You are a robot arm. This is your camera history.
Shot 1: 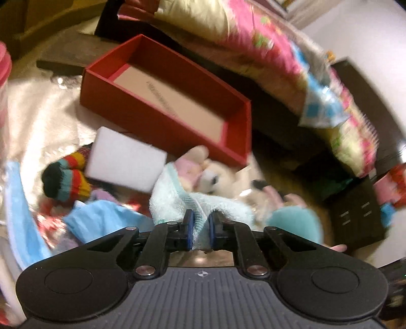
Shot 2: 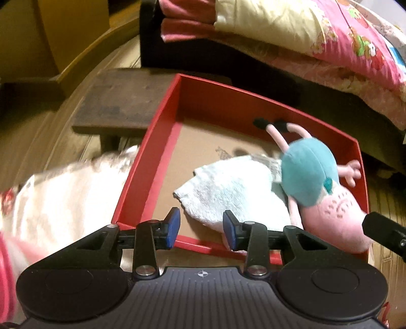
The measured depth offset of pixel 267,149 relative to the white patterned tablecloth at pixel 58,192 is 2.8 in.
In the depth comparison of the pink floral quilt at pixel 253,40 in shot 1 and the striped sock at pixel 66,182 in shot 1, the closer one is the striped sock.
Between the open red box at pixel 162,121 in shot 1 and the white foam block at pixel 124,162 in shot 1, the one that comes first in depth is the white foam block.
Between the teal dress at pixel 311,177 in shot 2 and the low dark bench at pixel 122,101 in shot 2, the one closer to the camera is the teal dress.
